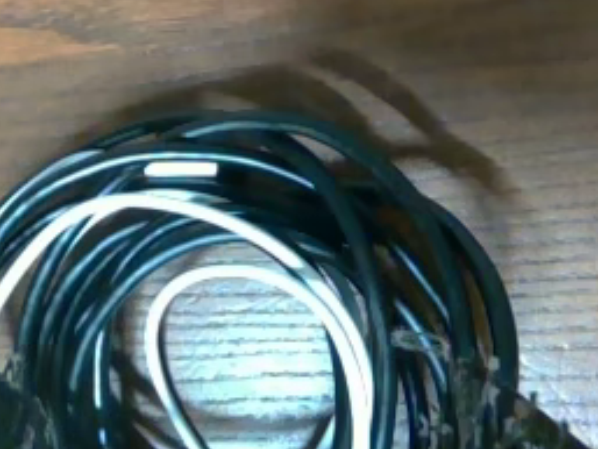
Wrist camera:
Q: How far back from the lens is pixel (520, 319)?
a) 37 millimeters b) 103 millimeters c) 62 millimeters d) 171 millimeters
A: d
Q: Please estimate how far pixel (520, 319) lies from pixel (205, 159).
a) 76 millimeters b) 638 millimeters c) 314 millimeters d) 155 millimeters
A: a
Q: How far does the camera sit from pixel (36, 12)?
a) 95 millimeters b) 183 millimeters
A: b
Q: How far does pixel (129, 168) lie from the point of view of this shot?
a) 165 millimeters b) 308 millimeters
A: a
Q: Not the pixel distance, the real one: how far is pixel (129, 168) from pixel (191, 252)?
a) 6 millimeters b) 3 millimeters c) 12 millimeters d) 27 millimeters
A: d
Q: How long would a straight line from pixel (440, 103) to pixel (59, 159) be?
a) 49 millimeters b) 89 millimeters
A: b
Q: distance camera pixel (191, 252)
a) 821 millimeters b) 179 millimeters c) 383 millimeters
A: b
